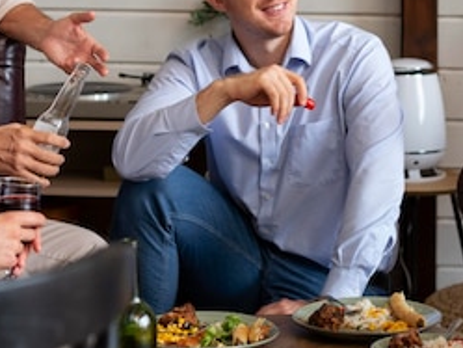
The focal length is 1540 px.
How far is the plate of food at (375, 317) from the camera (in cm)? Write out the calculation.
Edge pixels: (294, 322), (439, 311)
Real size: about 23.8 cm
Size in pixels = sqrt((439 - 294)^2 + (322 - 311)^2) = 145 px
Depth = focal length * real size / size in pixels = 1540 * 23.8 / 145 = 252.8 cm
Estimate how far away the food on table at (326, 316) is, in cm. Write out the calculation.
Edge pixels: (308, 318), (344, 318)
Real size: about 5.9 cm
Size in pixels = 344 - 308 = 36 px
Depth = focal length * real size / size in pixels = 1540 * 5.9 / 36 = 252.4 cm
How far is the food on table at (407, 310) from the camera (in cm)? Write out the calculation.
Edge pixels: (391, 294), (422, 328)
Real size: about 7.5 cm
Size in pixels = sqrt((422 - 391)^2 + (328 - 294)^2) = 46 px
Depth = focal length * real size / size in pixels = 1540 * 7.5 / 46 = 251.1 cm
